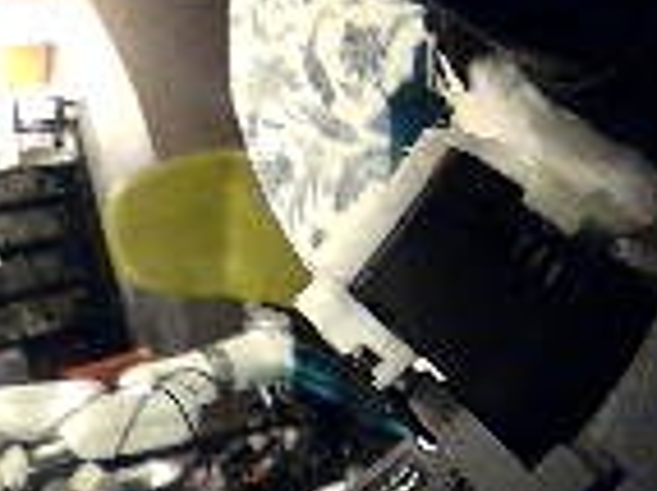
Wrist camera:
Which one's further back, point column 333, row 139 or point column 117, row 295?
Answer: point column 117, row 295
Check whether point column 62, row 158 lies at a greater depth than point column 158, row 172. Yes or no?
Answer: yes
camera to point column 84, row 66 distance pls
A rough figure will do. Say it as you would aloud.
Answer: three hundred six centimetres
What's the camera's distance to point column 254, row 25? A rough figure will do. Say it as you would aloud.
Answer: fifty-two centimetres
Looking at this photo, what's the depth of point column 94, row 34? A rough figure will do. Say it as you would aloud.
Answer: two hundred eighty-one centimetres
